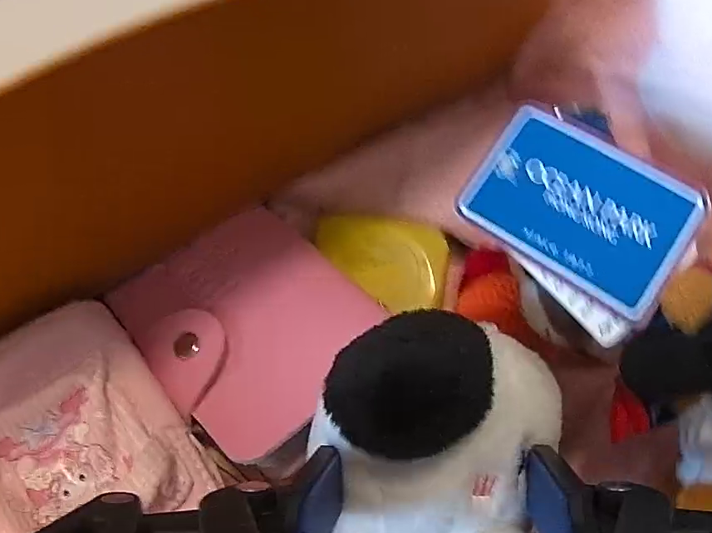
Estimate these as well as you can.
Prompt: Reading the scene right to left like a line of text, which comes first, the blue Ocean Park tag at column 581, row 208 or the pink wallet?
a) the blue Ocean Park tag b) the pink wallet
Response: a) the blue Ocean Park tag

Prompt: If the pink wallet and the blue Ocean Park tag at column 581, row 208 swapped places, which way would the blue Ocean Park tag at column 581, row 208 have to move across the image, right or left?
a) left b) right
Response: a) left

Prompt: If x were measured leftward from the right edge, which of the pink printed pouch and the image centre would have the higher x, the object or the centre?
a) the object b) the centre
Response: a) the object

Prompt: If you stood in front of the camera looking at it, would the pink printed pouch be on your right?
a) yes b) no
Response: a) yes

